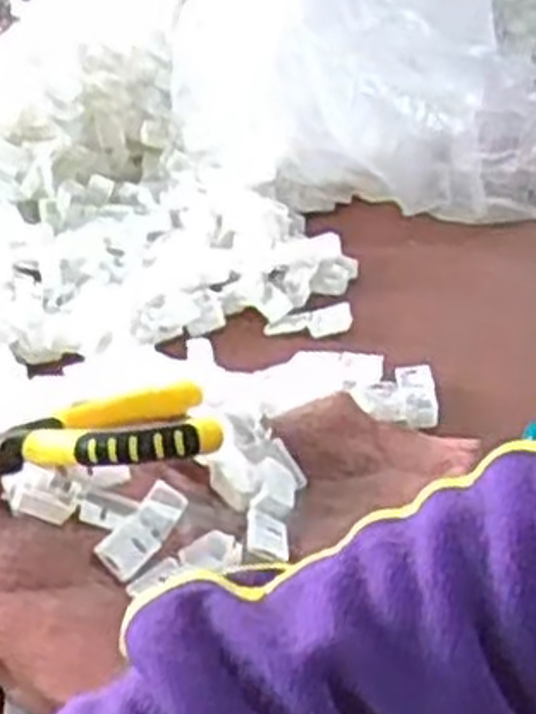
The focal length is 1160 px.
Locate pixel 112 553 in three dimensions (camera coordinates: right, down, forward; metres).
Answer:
(-0.066, 0.084, 0.493)

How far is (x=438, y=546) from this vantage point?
0.32m

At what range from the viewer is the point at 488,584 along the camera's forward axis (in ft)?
1.02

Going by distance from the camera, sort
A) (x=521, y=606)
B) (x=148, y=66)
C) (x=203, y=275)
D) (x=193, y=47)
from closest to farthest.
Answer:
(x=521, y=606), (x=203, y=275), (x=193, y=47), (x=148, y=66)

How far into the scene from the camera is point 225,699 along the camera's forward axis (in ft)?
1.01

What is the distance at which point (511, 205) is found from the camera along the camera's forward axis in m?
0.91

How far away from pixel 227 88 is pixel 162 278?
18.3cm

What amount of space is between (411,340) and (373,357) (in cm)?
4.8

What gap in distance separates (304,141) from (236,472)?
402 mm

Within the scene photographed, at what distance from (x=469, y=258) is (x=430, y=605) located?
55.9 centimetres

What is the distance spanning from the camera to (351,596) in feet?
1.04

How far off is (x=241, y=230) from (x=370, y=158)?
0.12m

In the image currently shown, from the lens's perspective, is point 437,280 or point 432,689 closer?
point 432,689

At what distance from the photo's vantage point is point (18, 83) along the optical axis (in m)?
1.28

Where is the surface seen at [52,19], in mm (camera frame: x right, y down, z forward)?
(-228, -356, 1259)

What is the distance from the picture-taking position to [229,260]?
0.81 meters

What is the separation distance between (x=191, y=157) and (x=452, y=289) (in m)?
0.25

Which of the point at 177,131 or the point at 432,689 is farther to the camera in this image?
the point at 177,131

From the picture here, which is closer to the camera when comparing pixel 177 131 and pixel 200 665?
pixel 200 665

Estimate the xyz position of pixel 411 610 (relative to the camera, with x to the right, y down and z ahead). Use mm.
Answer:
(39, 69, 313)

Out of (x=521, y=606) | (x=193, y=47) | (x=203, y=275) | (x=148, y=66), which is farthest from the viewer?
(x=148, y=66)

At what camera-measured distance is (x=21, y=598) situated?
1.525 ft

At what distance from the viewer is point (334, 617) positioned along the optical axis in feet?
1.02
